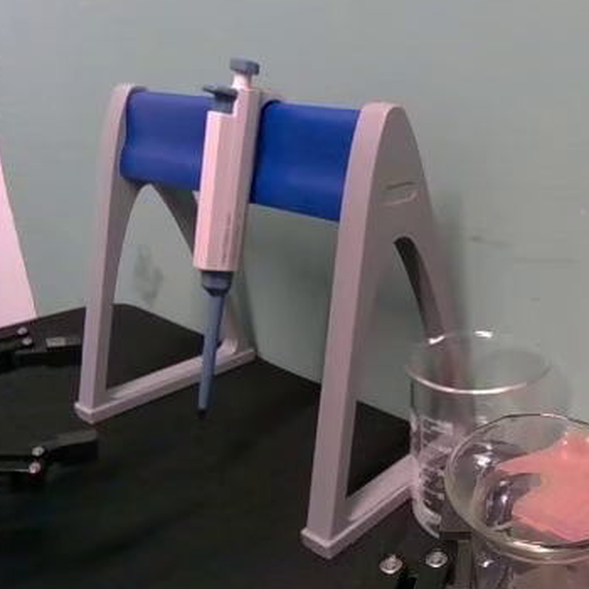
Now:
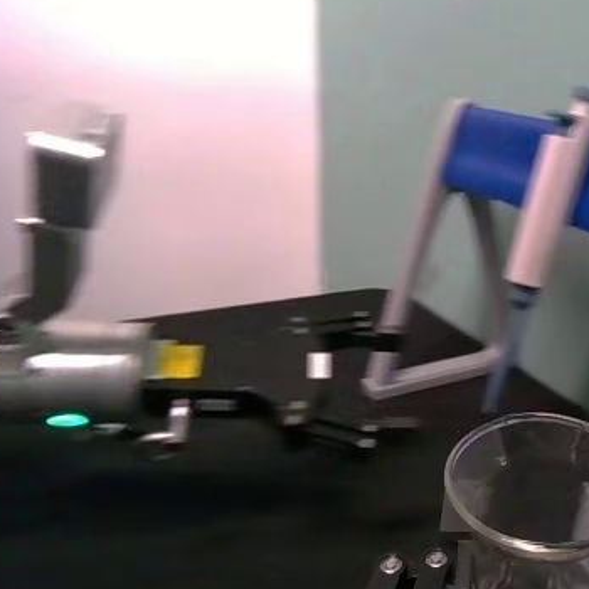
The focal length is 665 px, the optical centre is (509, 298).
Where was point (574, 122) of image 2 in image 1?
[235, 96]
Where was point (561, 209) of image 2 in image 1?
[234, 187]
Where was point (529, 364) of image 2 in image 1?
[267, 353]
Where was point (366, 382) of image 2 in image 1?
[78, 406]
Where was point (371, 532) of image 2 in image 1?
[81, 564]
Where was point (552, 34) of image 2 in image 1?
[224, 7]
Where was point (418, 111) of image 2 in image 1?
[101, 102]
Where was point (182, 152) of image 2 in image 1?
out of view
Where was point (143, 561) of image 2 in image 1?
out of view
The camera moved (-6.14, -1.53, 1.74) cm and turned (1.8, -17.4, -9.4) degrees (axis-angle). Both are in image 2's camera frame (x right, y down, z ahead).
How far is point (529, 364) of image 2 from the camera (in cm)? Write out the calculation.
Match in image 1: (267, 353)
Lens distortion: small
With the camera's turn undone = (267, 353) rotated by (-1.8, 17.4, 9.4) degrees = (471, 348)
Disparity in x = 471 - 529 = -58 px
Pixels from centre = 471 - 509 = -38 px
Depth = (focal length · move right - pixels from centre · move ahead) / disparity = (665 · (-6.14) - (-38) · 1.74) / (-58) = (-4083.1 - (-66.12)) / (-58) = -4016.98 / (-58) = 69.3 cm
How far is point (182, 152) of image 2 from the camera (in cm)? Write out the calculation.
Match in image 1: out of view, so can't triangulate
Estimated depth ≈ 96.5 cm
